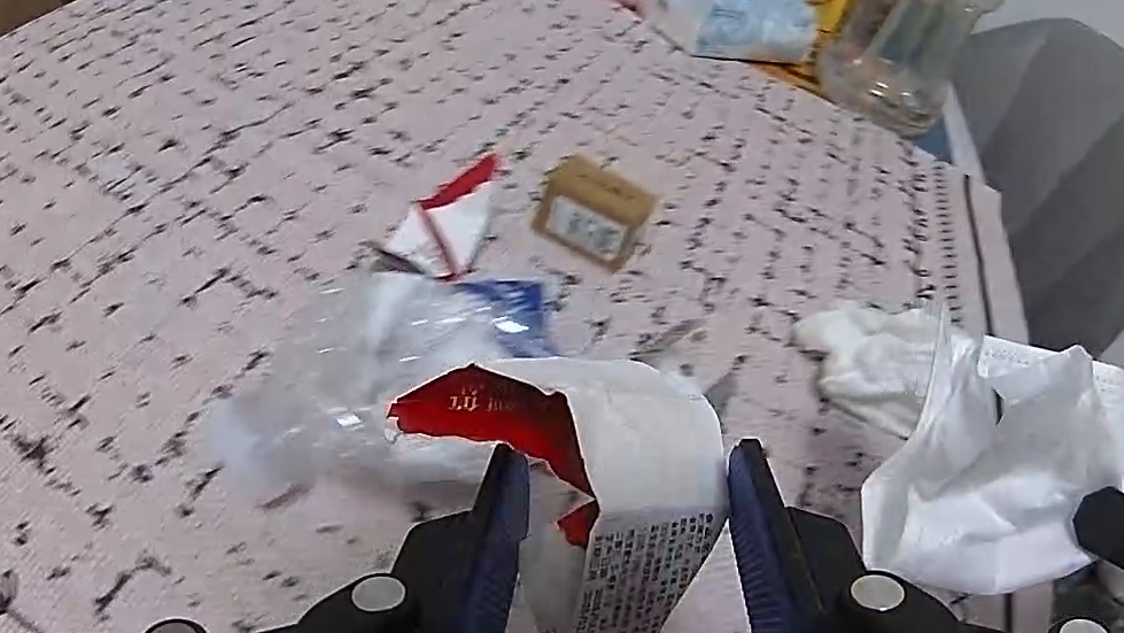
Input: Could you tell me the width of the small brown box, in centimetres? Digits only.
Output: 4.9
Input: Distance of the red-white scrap at column 447, row 228 relative to the small brown box at column 596, row 213, in centimetres? Digits only.
Output: 6.5
Input: the depth at the torn red-and-white wrapper, in centimetres? Digits only.
Output: 10.7
